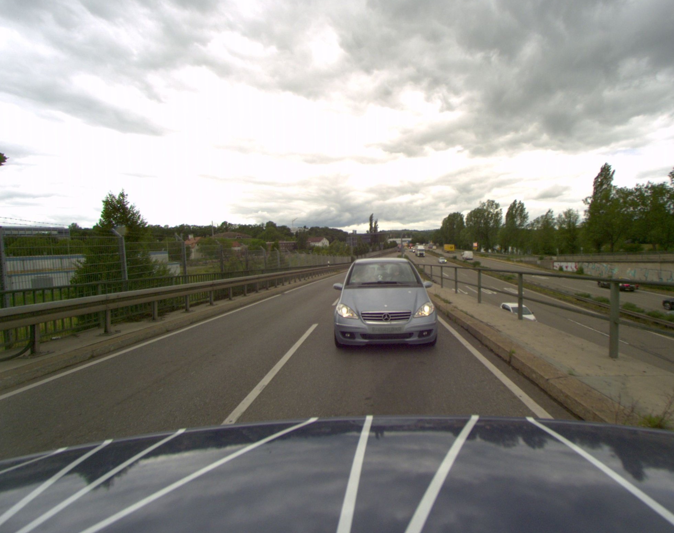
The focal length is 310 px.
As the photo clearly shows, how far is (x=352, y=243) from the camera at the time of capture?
70366 mm

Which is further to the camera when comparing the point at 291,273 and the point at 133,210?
the point at 291,273

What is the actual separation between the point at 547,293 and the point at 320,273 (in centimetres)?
2561

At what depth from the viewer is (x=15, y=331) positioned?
5.13 m

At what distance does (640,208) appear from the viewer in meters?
42.8

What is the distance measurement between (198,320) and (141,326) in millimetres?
1236

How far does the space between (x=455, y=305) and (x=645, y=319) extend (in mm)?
22776

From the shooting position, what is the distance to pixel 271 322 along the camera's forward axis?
28.8ft

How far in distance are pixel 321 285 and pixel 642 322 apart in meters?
23.6

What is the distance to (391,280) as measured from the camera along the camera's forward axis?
673 cm

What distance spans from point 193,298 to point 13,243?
400 centimetres

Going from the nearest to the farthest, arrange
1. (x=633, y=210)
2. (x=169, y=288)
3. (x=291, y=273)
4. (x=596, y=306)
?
(x=169, y=288), (x=291, y=273), (x=596, y=306), (x=633, y=210)

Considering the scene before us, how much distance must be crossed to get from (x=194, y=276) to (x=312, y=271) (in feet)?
47.6

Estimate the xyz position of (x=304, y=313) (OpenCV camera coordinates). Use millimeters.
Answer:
(-968, 1482, 10088)

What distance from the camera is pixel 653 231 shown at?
4084 cm

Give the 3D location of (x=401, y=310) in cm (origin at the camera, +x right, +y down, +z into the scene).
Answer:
(109, 72, 506)

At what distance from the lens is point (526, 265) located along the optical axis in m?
66.3

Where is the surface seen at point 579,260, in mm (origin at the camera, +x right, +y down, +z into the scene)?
(41554, -1053, 49338)

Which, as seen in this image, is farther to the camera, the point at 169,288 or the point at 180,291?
the point at 169,288

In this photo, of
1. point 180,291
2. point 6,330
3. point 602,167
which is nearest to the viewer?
point 6,330

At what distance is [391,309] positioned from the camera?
5.08 metres

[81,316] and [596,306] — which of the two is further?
[596,306]

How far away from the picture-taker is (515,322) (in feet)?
21.1
